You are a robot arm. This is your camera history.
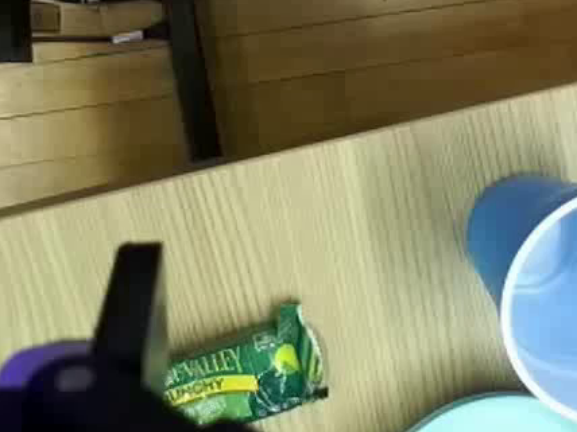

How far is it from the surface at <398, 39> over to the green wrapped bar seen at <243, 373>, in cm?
Around 83 centimetres
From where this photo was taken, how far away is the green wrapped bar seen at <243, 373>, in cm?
Around 46 centimetres
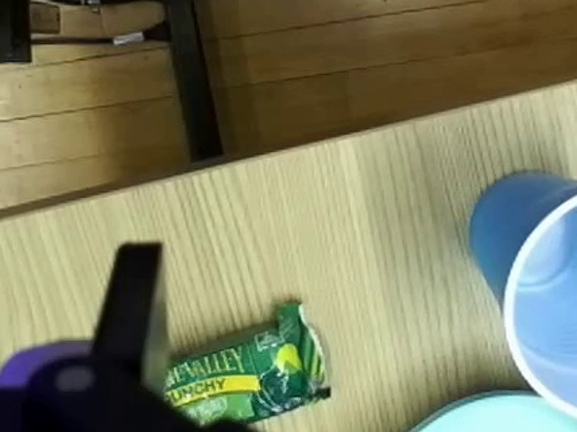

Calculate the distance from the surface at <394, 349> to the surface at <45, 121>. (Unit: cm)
Around 83 centimetres
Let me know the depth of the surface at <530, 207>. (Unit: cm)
Around 39 centimetres
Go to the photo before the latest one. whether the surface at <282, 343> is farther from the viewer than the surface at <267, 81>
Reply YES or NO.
NO
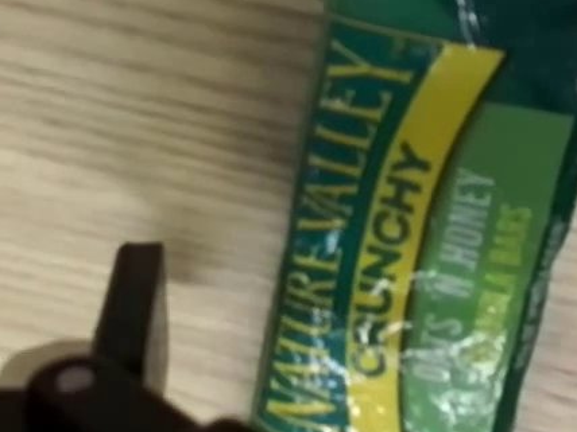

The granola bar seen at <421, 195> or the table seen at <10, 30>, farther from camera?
The table
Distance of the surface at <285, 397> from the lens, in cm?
Around 15 centimetres
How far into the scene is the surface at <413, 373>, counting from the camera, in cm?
Around 15 centimetres
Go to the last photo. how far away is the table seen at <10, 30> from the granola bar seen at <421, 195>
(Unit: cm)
Around 7 centimetres
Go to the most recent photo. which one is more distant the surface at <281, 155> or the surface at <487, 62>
The surface at <281, 155>
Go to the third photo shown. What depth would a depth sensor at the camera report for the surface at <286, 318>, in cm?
Around 15 centimetres
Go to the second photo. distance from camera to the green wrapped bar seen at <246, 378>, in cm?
Around 46 centimetres
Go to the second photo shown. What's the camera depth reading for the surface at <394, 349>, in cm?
Around 49 centimetres
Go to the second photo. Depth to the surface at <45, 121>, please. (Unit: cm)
Around 122 centimetres
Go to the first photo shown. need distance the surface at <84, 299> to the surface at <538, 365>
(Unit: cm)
Around 21 centimetres
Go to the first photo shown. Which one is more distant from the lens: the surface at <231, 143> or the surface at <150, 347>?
The surface at <231, 143>
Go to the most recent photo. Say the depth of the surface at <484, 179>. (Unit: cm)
Around 13 centimetres
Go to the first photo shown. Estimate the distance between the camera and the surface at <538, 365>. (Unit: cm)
Around 40 centimetres
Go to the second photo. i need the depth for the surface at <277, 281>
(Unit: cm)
Around 48 centimetres
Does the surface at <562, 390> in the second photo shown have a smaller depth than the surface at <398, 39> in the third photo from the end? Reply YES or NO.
YES
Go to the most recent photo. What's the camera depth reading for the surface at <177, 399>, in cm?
Around 18 centimetres
